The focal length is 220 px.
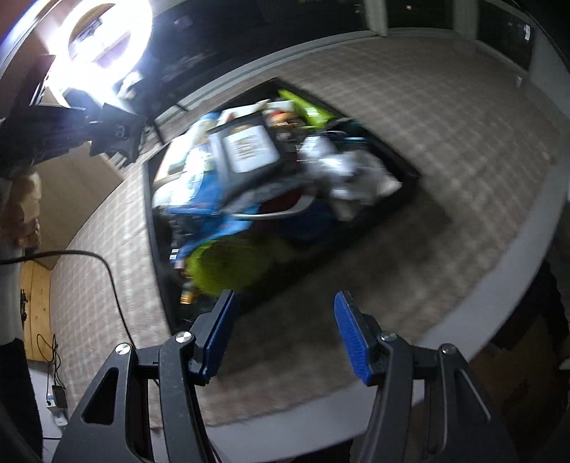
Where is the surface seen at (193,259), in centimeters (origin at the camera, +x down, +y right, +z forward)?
(2.0, -8.0, 17.9)

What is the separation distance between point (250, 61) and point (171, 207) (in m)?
0.571

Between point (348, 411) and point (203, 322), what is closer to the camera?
point (203, 322)

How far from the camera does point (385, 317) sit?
0.193 metres

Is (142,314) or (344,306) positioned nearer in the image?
(344,306)

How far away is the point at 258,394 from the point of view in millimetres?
189

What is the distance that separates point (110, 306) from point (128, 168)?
0.366 meters

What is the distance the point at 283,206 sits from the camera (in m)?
0.187

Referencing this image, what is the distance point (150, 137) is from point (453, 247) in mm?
706

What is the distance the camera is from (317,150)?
0.205m

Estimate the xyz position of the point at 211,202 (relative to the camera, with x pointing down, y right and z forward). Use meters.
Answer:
(-0.032, -0.071, 0.198)

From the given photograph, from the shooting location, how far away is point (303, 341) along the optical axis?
0.204 m

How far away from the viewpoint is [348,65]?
0.399 meters

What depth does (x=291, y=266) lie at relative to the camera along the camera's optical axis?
19.7cm

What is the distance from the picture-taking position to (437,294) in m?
0.186

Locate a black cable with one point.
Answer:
(110, 278)

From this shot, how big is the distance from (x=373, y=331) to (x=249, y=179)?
16.0 centimetres

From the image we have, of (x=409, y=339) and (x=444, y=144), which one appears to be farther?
(x=444, y=144)
